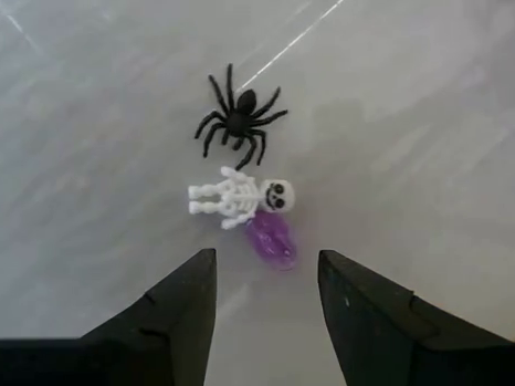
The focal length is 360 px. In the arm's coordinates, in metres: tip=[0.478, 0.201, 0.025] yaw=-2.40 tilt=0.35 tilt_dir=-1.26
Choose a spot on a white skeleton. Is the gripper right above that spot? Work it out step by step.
White skeleton: pixel (242, 197)
Spot straight below the gripper: (257, 254)
Offset right in the image ≈ -0.007 m
Offset up in the image ≈ 0.021 m
Image right, in the arm's axes = (cos(yaw), sin(yaw)) = (cos(-2.40), sin(-2.40)) = (-0.737, -0.675)
Image up, in the arm's axes = (-sin(yaw), cos(yaw)) = (0.675, -0.737)
Move = offset right * image right + offset up * image up = -0.007 * (-0.737, -0.675) + 0.021 * (0.675, -0.737) = (0.019, -0.011) m
New position = tip + move = (0.478, 0.201) + (0.019, -0.011) = (0.497, 0.190) m
Length of the move = sqrt(0.019^2 + (-0.011)^2) = 0.022 m
Lined up (within 0.02 m)? 0.022 >= 0.02, so no
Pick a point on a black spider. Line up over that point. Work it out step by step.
Black spider: pixel (235, 112)
Spot straight below the gripper: (257, 254)
Offset right in the image ≈ -0.008 m
Offset up in the image ≈ 0.049 m
Image right, in the arm's axes = (cos(yaw), sin(yaw)) = (cos(-2.40), sin(-2.40)) = (-0.737, -0.675)
Image up, in the arm's axes = (-sin(yaw), cos(yaw)) = (0.675, -0.737)
Move = offset right * image right + offset up * image up = -0.008 * (-0.737, -0.675) + 0.049 * (0.675, -0.737) = (0.039, -0.031) m
New position = tip + move = (0.478, 0.201) + (0.039, -0.031) = (0.517, 0.170) m
Length of the move = sqrt(0.039^2 + (-0.031)^2) = 0.050 m
Lined up to begin with (within 0.02 m)? 0.050 >= 0.02, so no
